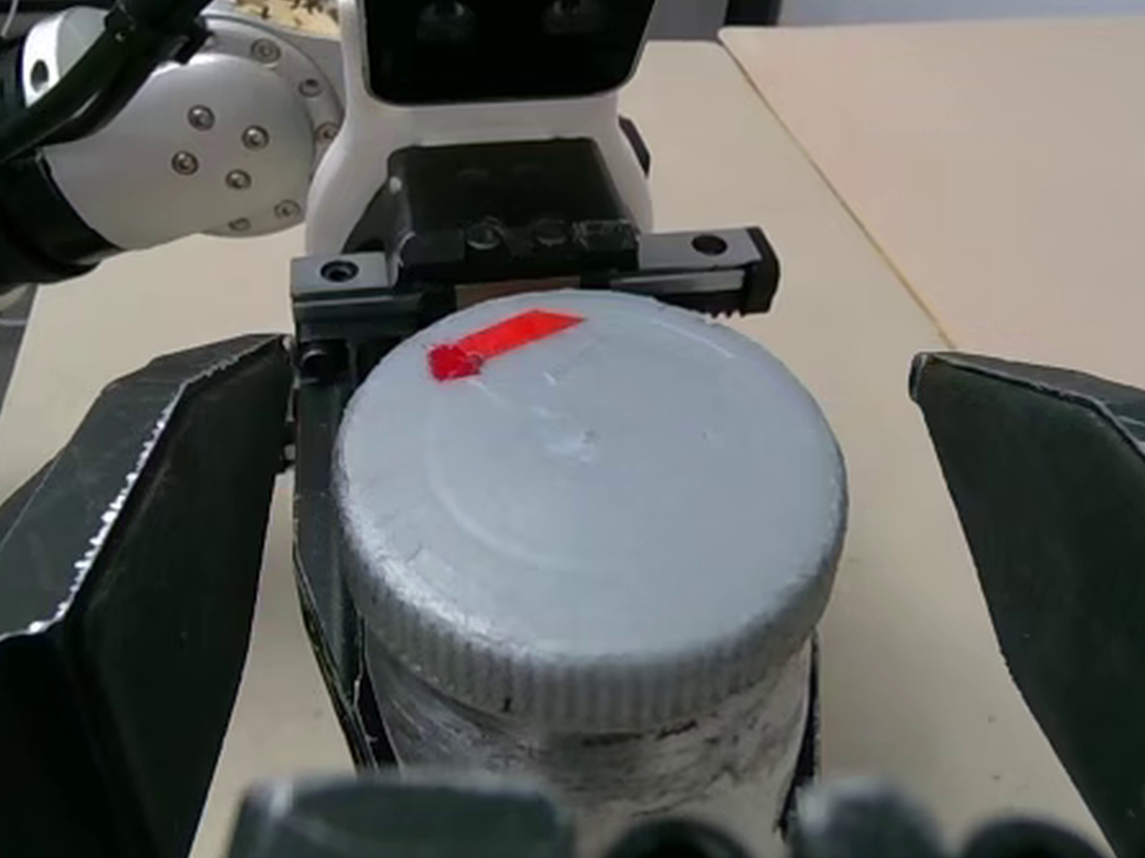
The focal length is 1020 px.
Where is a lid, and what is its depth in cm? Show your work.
Pixel: (591, 507)
Edges: (340, 509), (845, 509)
Apparent span = 845 − 340 = 505 px
Physical span ≈ 4.3 cm
Distance from the camera = focal length × physical span / apparent span = 1020 × 4.3 / 505 = 8.7 cm
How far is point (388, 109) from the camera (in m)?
0.155
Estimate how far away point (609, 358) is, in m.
0.100
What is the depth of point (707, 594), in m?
0.078
